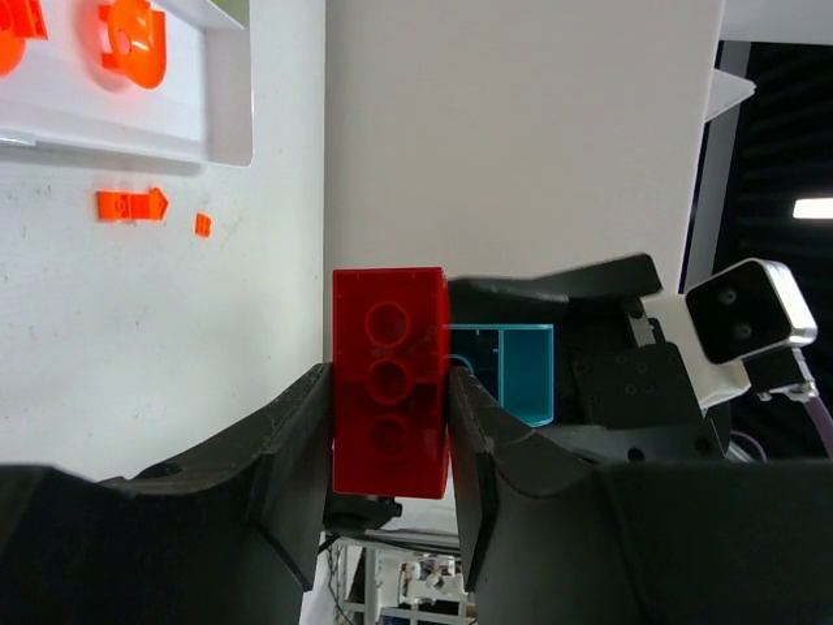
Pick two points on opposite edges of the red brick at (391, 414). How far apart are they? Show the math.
Real size: about 6.3 cm
Endpoints: (391, 268), (391, 496)
Size in the image = 496 - 268 = 228 px
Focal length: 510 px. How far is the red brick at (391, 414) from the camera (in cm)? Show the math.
Distance from the camera = focal length * real size / size in the image = 510 * 6.3 / 228 = 14.1 cm
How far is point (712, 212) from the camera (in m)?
3.820
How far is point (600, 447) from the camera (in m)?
0.206
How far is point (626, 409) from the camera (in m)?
0.226
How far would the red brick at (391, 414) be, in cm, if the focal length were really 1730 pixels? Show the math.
Distance from the camera = focal length * real size / size in the image = 1730 * 6.3 / 228 = 47.8 cm
